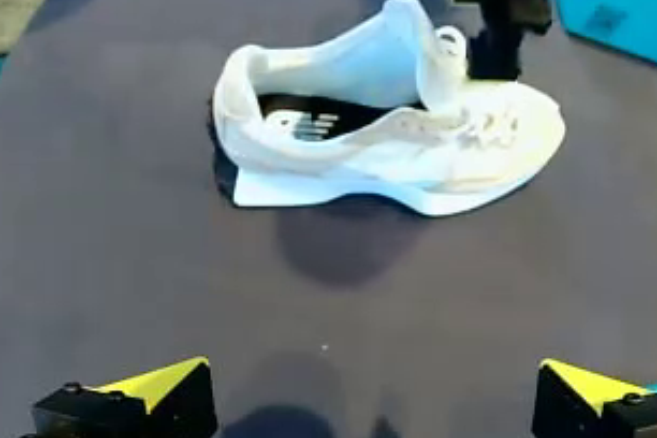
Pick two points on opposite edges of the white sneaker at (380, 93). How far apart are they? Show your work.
True size ~ 14.3 cm
Edge pixels: (364, 24), (409, 207)
Size in pixels = sqrt((409 - 364)**2 + (207 - 24)**2) = 188 px
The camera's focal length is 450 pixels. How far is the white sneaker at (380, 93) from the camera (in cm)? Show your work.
Depth = focal length * true size / size in pixels = 450 * 14.3 / 188 = 34.2 cm
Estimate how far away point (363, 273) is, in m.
0.343
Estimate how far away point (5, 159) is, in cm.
32.4
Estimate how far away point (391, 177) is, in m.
0.320
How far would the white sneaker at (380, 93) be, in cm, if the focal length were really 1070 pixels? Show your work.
Depth = focal length * true size / size in pixels = 1070 * 14.3 / 188 = 81.4 cm
